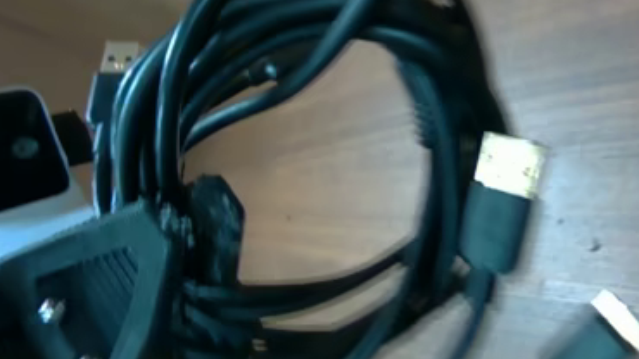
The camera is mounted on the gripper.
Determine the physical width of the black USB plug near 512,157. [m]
Roughly 0.015 meters
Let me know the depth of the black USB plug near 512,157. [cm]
Roughly 13.7 centimeters
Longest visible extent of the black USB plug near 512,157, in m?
Roughly 0.034 meters
